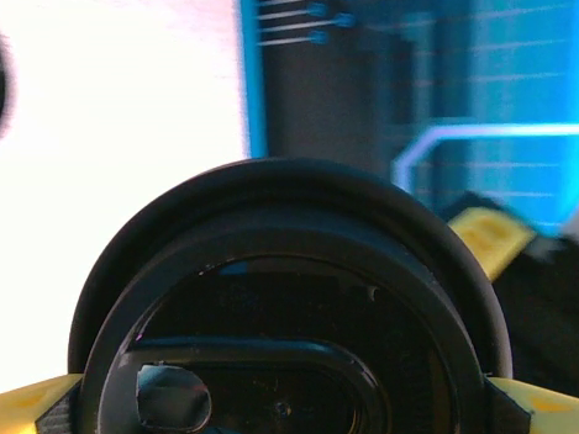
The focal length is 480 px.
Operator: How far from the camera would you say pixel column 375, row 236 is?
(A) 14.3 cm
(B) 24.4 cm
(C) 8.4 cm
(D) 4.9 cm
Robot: C
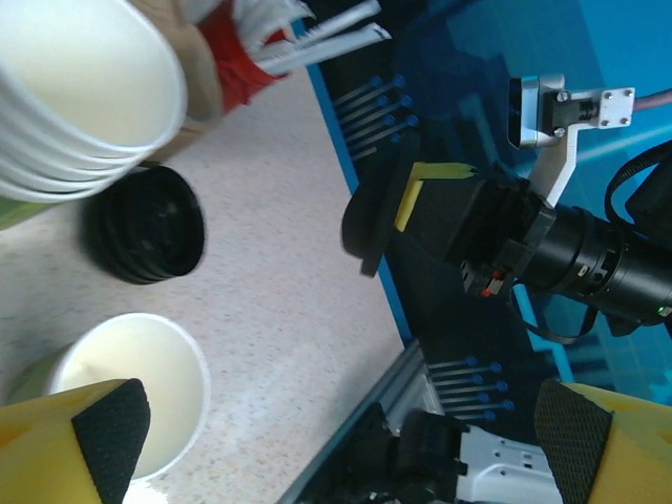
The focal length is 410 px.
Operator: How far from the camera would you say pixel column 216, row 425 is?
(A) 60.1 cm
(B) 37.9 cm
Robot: B
